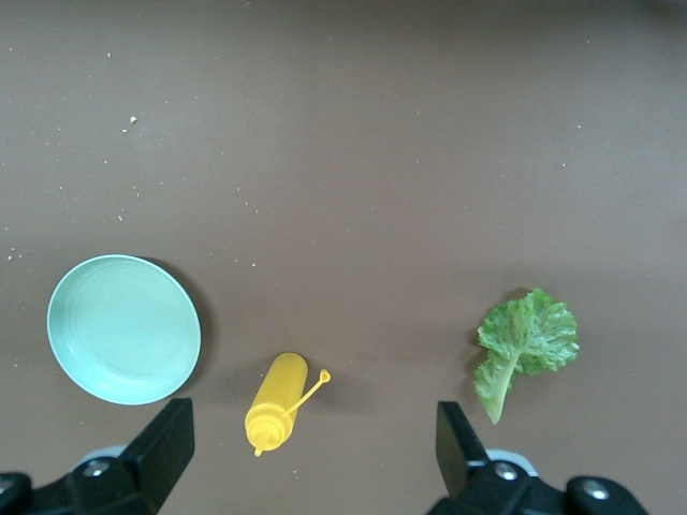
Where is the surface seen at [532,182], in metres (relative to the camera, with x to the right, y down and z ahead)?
(0.223, -0.092, 0.495)

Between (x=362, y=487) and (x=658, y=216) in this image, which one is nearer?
(x=658, y=216)

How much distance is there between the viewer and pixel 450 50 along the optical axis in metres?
0.47

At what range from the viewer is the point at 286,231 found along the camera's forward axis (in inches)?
20.37

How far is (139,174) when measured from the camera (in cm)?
51.4

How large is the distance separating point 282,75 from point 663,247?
50.4cm

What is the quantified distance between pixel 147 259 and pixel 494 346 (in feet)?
1.48

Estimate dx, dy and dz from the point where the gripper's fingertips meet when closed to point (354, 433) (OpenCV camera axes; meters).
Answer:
(0.022, 0.177, 0.396)

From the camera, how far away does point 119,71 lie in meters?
0.49

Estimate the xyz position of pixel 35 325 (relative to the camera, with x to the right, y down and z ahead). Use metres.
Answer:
(-0.418, 0.089, 0.554)

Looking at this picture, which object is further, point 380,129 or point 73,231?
point 73,231

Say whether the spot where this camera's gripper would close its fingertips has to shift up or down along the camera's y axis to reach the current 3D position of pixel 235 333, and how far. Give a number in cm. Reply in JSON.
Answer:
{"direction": "down", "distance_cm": 3.7}

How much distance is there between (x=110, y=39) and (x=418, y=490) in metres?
0.70

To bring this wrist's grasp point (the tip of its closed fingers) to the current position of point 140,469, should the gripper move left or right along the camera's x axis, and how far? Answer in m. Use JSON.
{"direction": "left", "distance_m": 0.046}

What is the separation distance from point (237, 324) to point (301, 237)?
14.3 centimetres

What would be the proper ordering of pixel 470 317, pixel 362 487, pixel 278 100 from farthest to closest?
pixel 362 487, pixel 470 317, pixel 278 100

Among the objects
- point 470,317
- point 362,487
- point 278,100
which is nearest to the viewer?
point 278,100

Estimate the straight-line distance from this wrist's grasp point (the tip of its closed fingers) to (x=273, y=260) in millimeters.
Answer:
374

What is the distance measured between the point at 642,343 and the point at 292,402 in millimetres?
444

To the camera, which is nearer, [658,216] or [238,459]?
[658,216]

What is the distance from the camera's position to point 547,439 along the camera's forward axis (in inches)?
21.66

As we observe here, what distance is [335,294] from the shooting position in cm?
52.9

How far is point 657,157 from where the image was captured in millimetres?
484

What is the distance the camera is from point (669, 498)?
0.56 metres

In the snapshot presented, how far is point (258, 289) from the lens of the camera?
53.1cm

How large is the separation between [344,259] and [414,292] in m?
0.10

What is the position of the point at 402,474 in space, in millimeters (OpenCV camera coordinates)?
(76, 296, 567)
